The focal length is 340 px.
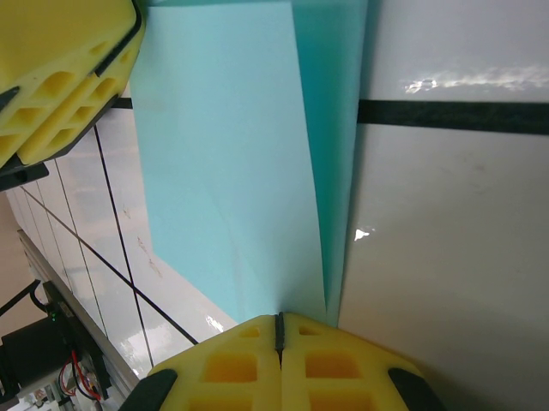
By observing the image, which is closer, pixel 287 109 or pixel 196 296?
pixel 287 109

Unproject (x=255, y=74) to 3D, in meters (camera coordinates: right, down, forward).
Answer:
(-0.004, -0.028, 0.070)

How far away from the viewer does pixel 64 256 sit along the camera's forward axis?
0.327 m

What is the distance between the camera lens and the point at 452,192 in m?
0.052

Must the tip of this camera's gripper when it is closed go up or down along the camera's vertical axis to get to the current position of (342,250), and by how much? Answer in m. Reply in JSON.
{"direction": "up", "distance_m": 0.026}

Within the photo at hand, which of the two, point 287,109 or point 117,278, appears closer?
point 287,109

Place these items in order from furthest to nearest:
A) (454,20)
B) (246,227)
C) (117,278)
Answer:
(117,278)
(246,227)
(454,20)

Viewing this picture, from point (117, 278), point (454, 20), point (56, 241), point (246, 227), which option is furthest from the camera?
point (56, 241)

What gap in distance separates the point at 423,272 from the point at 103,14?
9.1 centimetres

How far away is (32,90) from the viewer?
76 millimetres

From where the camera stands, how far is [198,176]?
10.1cm

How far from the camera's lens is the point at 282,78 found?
66mm

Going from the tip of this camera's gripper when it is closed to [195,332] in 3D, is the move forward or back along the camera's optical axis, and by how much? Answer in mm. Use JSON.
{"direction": "forward", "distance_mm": 52}

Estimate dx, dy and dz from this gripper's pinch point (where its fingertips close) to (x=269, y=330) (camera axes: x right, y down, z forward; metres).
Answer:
(-0.003, -0.006, -0.014)

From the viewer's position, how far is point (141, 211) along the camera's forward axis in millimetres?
146

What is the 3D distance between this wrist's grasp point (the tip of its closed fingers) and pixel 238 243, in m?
0.028

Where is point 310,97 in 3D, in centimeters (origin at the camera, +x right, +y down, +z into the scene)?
(0.7, -2.1, 6.3)

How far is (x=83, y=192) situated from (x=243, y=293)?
0.493ft

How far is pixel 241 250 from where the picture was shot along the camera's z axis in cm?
9.7

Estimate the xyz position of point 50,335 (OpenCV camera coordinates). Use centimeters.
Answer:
(-25.4, 14.3, 38.1)

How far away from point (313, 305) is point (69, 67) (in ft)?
0.269

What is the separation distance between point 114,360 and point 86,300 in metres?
0.061

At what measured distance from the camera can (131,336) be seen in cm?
22.8

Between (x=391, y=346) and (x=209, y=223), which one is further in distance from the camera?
(x=209, y=223)

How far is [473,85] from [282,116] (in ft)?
0.112

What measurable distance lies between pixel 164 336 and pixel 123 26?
0.147 meters

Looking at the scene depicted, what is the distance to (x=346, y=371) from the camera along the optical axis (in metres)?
0.071
